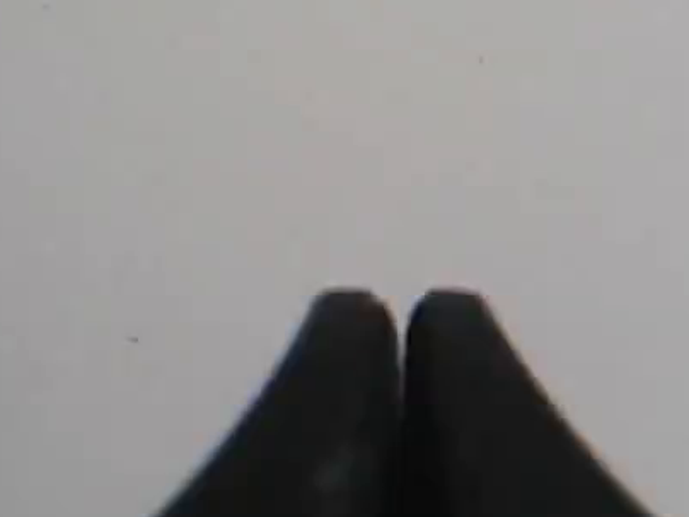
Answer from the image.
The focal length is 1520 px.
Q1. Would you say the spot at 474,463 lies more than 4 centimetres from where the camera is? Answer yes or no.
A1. yes

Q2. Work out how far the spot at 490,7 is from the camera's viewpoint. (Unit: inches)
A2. about 19.2 inches

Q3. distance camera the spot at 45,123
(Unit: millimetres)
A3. about 396 millimetres

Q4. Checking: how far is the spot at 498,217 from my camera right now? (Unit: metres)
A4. about 0.409 metres

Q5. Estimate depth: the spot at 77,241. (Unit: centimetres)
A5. about 36.7 centimetres

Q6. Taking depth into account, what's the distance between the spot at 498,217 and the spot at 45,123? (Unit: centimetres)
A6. about 12.2 centimetres

